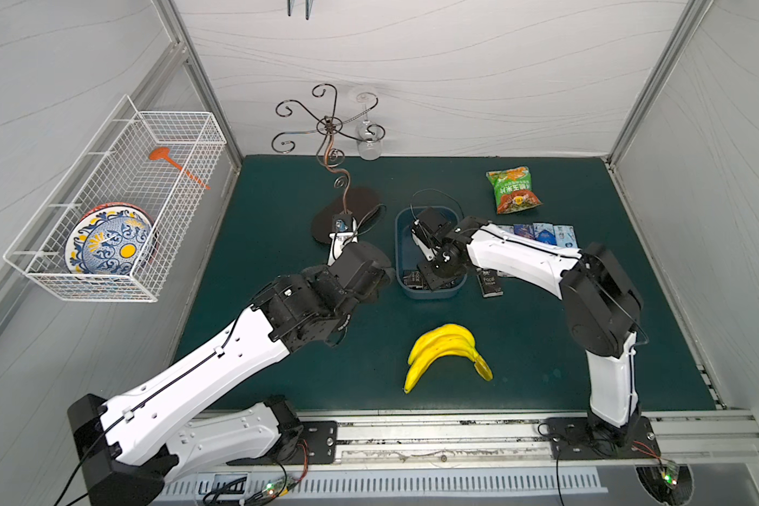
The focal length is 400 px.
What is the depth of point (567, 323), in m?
0.54
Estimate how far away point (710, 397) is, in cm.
81.2
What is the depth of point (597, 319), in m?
0.50
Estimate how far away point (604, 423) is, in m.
0.65
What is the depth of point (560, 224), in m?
1.03
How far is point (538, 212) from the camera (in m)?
1.12
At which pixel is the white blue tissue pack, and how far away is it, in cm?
(565, 235), 102.6 cm
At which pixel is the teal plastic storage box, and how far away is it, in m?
(408, 254), 1.012 m
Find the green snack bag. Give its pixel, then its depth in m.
(513, 190), 1.097 m
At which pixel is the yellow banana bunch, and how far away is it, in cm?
(455, 340), 82.2 cm
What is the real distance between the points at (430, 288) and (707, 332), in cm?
64.9
